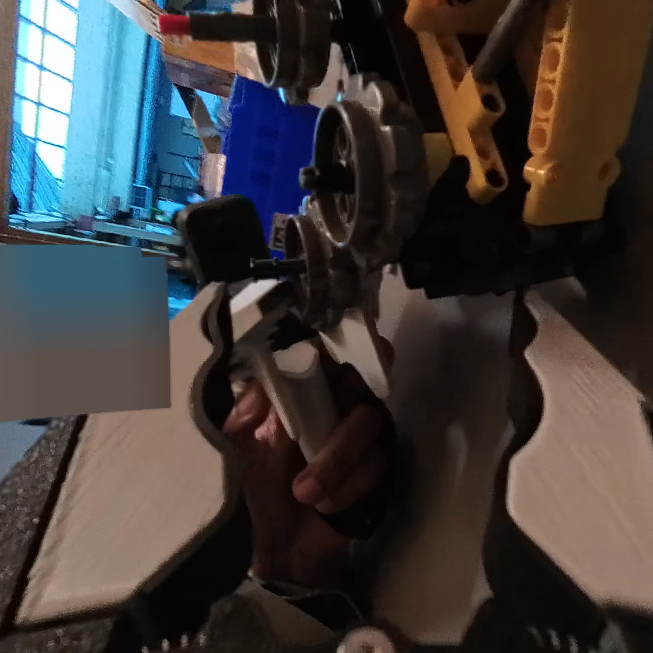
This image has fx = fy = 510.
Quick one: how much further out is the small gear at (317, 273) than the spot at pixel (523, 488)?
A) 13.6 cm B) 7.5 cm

B

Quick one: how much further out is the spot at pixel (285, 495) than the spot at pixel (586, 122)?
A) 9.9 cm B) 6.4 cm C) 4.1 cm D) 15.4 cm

D

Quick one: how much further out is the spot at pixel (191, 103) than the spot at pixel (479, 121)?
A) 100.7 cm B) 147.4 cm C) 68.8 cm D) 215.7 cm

D

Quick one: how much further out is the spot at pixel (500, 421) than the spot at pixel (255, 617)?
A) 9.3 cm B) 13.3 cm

B

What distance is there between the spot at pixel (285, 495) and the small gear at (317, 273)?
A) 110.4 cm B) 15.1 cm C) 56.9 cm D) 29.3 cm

B

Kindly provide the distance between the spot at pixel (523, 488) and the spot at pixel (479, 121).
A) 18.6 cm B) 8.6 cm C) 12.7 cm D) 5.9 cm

B

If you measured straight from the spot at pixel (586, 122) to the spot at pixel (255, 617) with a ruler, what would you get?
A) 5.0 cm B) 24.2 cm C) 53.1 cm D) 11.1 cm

D

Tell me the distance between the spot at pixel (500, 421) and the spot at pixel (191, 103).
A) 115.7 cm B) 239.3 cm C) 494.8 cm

B

